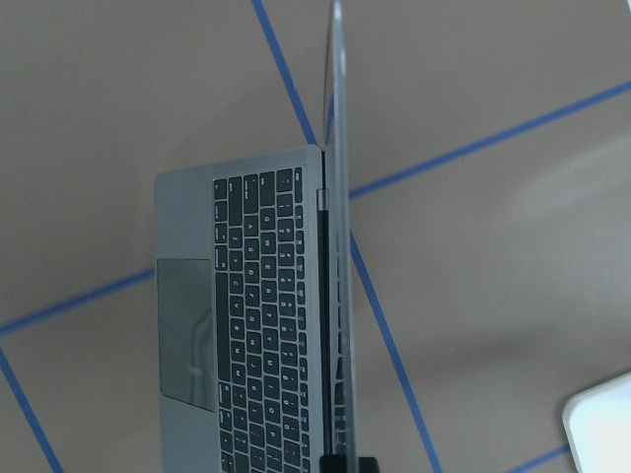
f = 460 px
- farther object (point 619,436 | point 61,279): Point 619,436
- Euclidean distance point 82,279 to point 59,41: 0.25 meters
- depth at point 239,75: 0.49 meters
